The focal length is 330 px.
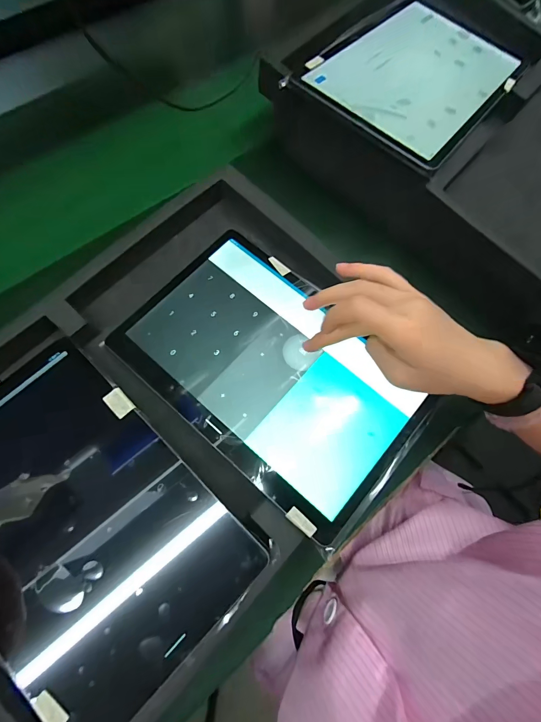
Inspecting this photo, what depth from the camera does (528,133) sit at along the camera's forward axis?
0.374 m

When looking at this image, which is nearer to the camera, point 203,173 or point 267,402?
point 267,402

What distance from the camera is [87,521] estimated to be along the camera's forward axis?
1.094 m

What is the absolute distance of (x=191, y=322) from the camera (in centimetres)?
30.4

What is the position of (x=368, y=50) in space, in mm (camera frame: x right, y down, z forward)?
(102, -318, 356)

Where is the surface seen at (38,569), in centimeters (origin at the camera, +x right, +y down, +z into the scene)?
(-67.8, 61.5, 94.9)

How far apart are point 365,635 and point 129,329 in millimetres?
314

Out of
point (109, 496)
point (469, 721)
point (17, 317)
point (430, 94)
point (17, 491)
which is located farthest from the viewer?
point (109, 496)

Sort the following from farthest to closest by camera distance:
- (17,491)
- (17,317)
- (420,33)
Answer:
(17,491)
(420,33)
(17,317)

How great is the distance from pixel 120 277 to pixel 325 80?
0.271 meters

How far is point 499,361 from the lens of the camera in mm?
244

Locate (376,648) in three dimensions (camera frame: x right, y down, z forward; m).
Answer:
(0.078, 0.213, 0.229)

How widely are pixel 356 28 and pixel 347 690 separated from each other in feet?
1.981

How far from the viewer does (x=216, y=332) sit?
30.1cm

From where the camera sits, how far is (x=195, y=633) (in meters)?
0.217

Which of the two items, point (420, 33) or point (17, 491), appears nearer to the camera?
point (420, 33)

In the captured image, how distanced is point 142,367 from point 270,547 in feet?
0.588

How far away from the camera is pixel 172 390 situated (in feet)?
0.918

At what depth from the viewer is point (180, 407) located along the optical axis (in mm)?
274

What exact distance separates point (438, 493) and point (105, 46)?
808 mm

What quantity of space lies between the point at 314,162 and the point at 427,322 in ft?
0.799

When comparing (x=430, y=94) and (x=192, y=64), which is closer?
(x=430, y=94)

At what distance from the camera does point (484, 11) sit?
404mm
